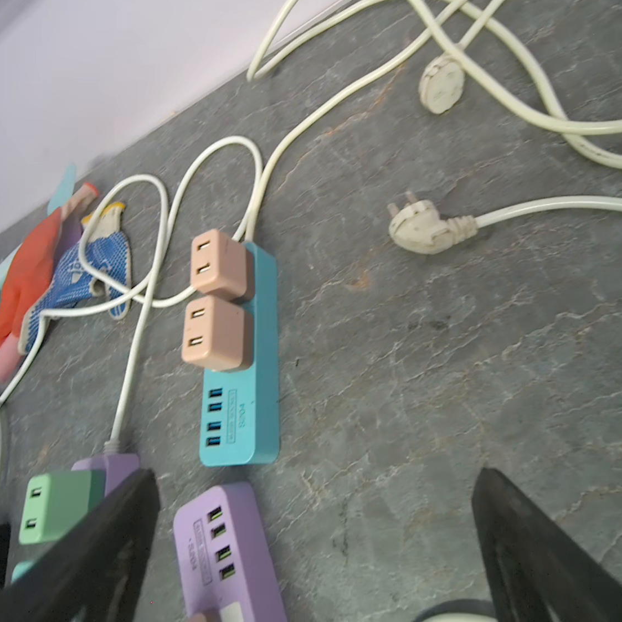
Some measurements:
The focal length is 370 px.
Prompt: If the white plug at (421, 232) and the purple power strip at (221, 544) traded places in a tray, with the purple power strip moving to where the white plug is, which way in the image would the purple power strip move, left or right?
Response: right

Prompt: From the camera's view, which side of the gripper is the white plug not on, left or right?
Response: left

Prompt: In the camera image, if the gripper moves a little to the left, is it moving toward or away from the purple power strip?
Response: toward

